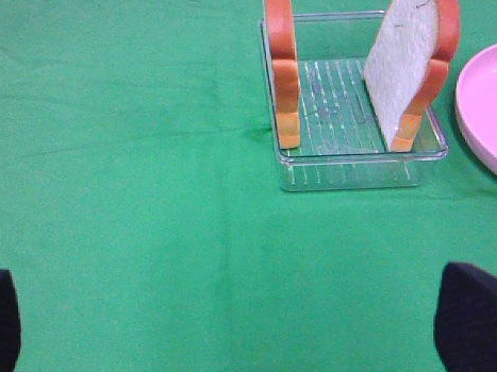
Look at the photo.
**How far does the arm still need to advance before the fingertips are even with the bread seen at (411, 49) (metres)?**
Counting only the direction the gripper points, the bread seen at (411, 49) is ahead of the jaw tips by 0.330 metres.

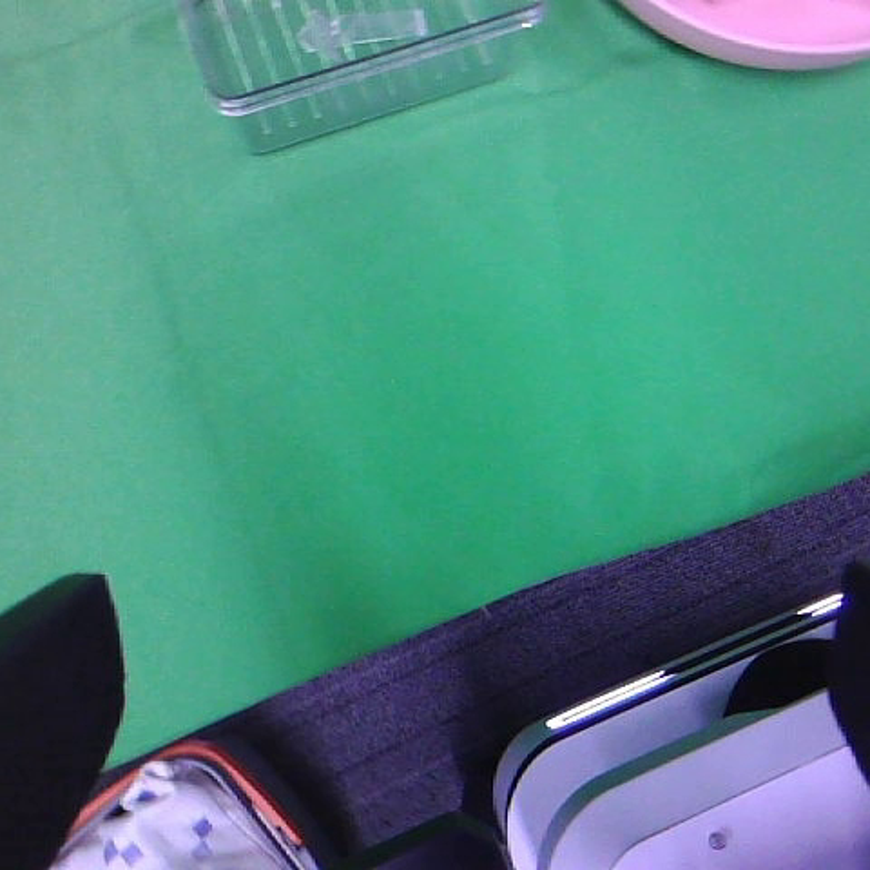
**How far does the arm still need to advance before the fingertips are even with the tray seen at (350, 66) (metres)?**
Counting only the direction the gripper points, the tray seen at (350, 66) is ahead of the jaw tips by 0.260 metres.

